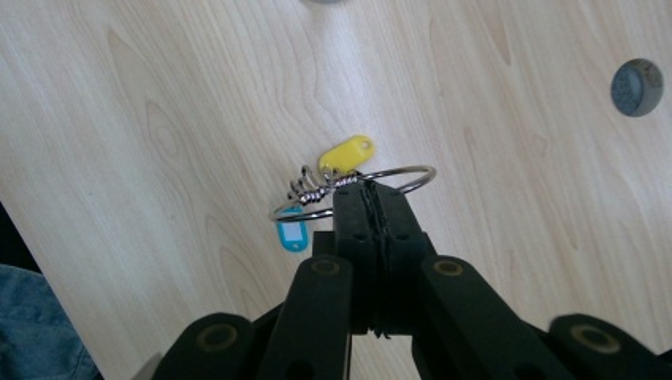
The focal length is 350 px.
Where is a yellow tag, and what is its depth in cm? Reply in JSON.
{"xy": [351, 154], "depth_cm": 27.7}
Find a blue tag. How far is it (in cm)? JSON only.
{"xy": [292, 231], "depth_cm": 27.0}
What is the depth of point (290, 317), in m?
0.058
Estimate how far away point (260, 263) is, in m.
0.281
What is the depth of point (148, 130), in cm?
26.0
